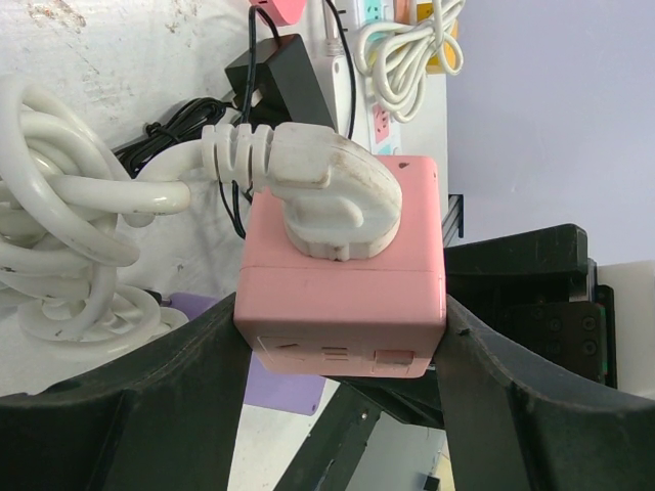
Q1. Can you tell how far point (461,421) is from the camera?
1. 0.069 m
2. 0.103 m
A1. 2

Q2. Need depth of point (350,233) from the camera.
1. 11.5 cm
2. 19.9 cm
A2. 1

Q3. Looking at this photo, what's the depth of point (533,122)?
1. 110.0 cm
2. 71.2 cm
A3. 2

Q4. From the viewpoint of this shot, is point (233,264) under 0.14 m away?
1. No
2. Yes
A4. 1

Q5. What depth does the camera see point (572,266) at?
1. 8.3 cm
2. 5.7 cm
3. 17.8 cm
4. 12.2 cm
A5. 3

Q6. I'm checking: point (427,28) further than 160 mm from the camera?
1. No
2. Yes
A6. 2

